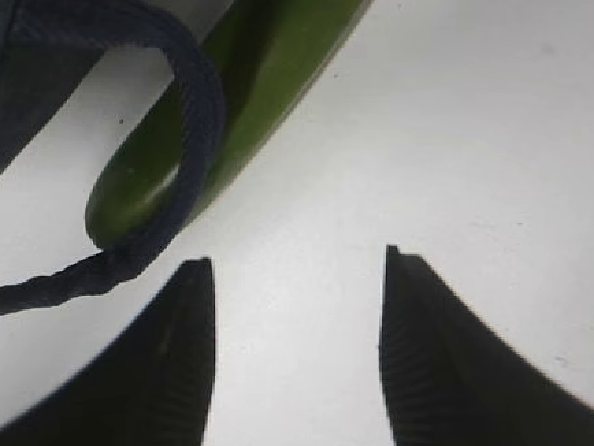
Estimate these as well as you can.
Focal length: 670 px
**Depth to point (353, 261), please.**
28.9 cm.

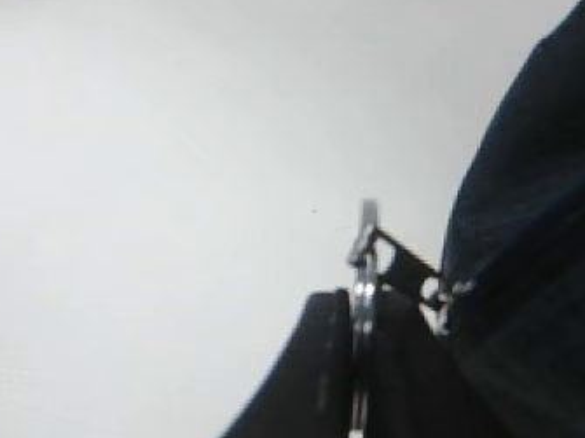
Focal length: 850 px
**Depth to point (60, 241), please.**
30.4 cm.

